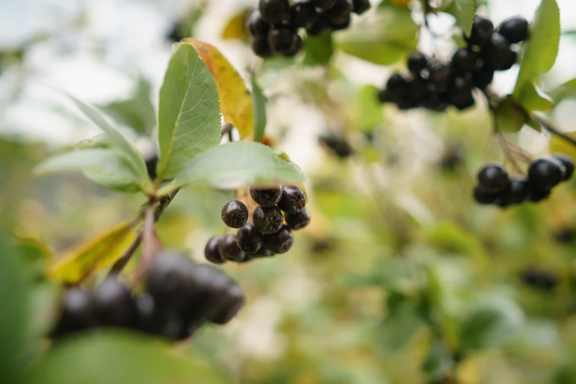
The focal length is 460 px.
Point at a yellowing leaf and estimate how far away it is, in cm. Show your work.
Pixel: (227, 89)
Opposite edges: (192, 38), (252, 134)
Size in pixels = √((252 − 192)² + (134 − 38)²) = 113 px
Actual size ≈ 3.5 cm
Distance from the camera = focal length × actual size / size in pixels = 460 × 3.5 / 113 = 14.2 cm
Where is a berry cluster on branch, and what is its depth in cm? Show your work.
Pixel: (459, 70)
Opposite edges: (382, 101), (527, 30)
Size in pixels = √((527 − 382)² + (101 − 30)²) = 161 px
Actual size ≈ 5.9 cm
Distance from the camera = focal length × actual size / size in pixels = 460 × 5.9 / 161 = 16.9 cm
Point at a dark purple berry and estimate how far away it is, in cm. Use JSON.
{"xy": [113, 304], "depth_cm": 9.0}
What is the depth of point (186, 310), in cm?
10.2
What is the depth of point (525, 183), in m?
0.166
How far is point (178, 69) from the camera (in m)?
0.108
